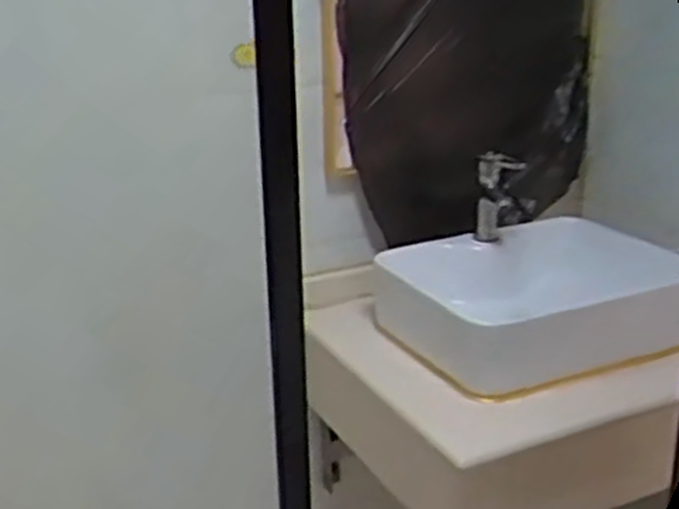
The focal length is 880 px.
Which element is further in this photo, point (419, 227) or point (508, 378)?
point (419, 227)

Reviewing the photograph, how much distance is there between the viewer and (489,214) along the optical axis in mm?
1527

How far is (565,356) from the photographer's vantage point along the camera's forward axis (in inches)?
52.38

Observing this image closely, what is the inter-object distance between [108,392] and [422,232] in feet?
2.089

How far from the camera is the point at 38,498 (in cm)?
151.2

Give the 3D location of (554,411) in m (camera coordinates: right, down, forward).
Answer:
(0.309, 0.226, 1.274)

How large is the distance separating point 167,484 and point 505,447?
0.664 meters

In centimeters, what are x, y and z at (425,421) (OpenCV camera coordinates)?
(12.3, 24.0, 127.2)

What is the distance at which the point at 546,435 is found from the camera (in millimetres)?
1235

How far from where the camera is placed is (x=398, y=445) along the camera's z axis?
52.68 inches

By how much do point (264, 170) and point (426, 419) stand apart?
1.037 meters

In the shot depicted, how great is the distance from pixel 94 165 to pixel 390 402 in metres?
0.570

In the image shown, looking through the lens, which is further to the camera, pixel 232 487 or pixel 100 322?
pixel 232 487

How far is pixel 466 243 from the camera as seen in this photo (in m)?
1.529

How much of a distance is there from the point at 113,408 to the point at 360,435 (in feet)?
1.393

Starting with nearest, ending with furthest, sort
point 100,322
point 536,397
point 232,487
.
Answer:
point 536,397 < point 100,322 < point 232,487

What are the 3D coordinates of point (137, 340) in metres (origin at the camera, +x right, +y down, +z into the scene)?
(-0.339, 0.145, 1.468)

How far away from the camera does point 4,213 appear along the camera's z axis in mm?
1332

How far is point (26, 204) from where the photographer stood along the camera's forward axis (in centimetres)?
134.5

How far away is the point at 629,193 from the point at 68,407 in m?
1.070

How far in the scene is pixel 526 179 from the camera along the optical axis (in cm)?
169.0

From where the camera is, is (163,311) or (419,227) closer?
(163,311)

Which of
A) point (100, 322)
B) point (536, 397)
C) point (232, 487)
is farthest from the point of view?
point (232, 487)
